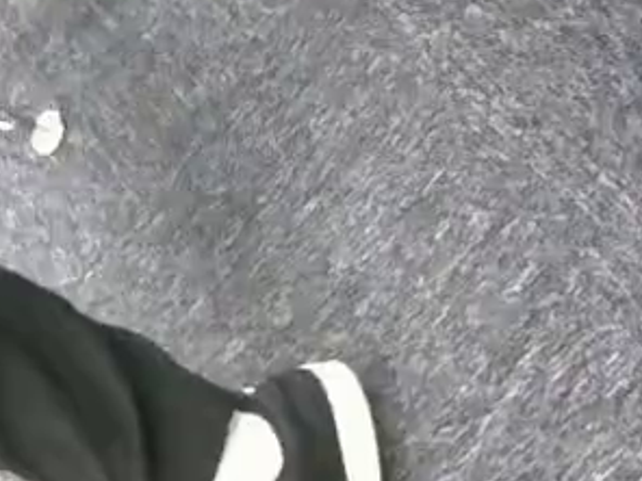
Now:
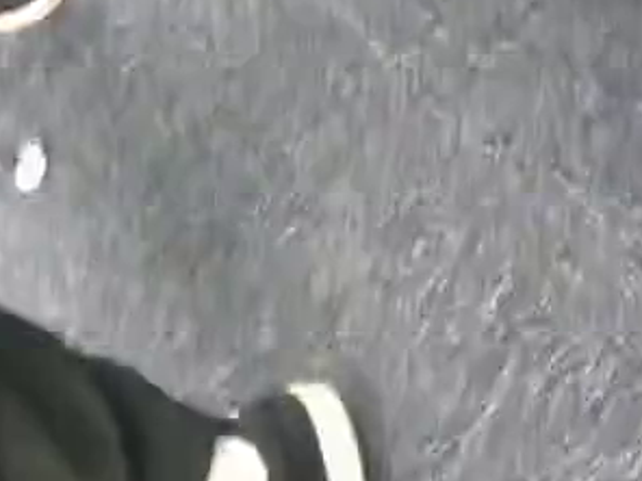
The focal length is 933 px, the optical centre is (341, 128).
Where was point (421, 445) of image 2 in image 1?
[438, 428]
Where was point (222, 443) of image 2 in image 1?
[237, 418]
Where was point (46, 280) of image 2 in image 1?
[61, 246]
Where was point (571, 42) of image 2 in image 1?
[607, 25]
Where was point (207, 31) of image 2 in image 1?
[230, 0]
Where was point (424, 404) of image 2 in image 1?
[442, 386]
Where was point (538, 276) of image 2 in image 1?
[565, 261]
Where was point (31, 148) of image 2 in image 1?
[48, 113]
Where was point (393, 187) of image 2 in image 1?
[418, 166]
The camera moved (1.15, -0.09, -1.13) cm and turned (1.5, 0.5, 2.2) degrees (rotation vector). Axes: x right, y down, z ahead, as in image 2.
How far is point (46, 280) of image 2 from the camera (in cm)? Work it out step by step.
In image 1: (61, 246)
Lens distortion: small
With the camera's turn undone = (61, 246) rotated by (-1.5, -0.5, -2.2) degrees = (56, 282)
Shift in x = 56 - 46 = 10 px
Pixels from centre = 56 - 341 = -285 px
Depth = (focal length * move right - pixels from centre * move ahead) / shift = (933 * 1.15 - (-285) * (-1.13)) / 10 = (1072.95 - 322.05) / 10 = 750.9 / 10 = 75.1 cm
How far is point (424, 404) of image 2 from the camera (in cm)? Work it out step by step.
In image 1: (442, 386)
Lens distortion: small
With the camera's turn undone = (442, 386) rotated by (-1.5, -0.5, -2.2) degrees = (445, 408)
Shift in x = 445 - 424 = 21 px
Pixels from centre = 445 - 341 = 104 px
Depth = (focal length * move right - pixels from centre * move ahead) / shift = (933 * 1.15 - 104 * (-1.13)) / 21 = (1072.95 - (-117.52)) / 21 = 1190.47 / 21 = 56.7 cm
